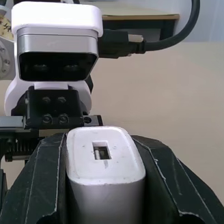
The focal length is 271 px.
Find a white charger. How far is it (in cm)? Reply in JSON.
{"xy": [105, 187], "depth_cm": 6.8}
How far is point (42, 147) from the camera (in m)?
0.08
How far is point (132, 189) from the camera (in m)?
0.07
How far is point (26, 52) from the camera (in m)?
0.13
